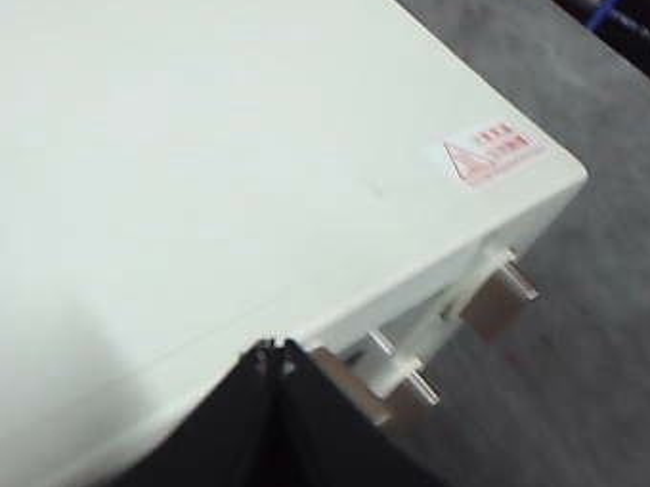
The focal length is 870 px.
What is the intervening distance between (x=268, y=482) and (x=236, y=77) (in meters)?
0.192

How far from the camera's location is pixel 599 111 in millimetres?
830

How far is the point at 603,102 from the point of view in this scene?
0.849 meters

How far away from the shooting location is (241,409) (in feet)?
0.345

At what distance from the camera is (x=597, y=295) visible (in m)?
0.636

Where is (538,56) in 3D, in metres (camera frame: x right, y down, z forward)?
(0.209, -0.185, 0.861)

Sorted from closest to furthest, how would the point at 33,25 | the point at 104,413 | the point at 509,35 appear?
the point at 104,413 < the point at 33,25 < the point at 509,35

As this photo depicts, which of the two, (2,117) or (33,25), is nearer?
(2,117)

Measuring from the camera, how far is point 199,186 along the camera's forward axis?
0.242 m

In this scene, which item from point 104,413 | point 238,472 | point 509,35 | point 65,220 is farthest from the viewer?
point 509,35

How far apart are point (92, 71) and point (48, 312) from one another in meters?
0.094

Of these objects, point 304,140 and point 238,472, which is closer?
point 238,472

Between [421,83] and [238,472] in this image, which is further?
[421,83]

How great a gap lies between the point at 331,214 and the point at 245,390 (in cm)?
14.6

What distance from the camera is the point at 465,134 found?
1.014 feet

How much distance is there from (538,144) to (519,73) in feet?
1.719

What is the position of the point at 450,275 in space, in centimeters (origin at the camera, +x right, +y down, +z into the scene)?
(4.1, 1.1, 28.9)

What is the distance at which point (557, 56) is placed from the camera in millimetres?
877

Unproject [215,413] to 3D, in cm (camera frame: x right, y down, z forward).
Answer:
(-1.3, 2.0, 10.5)

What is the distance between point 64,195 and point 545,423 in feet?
1.266

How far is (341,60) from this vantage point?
314mm

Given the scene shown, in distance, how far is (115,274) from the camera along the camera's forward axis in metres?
0.210
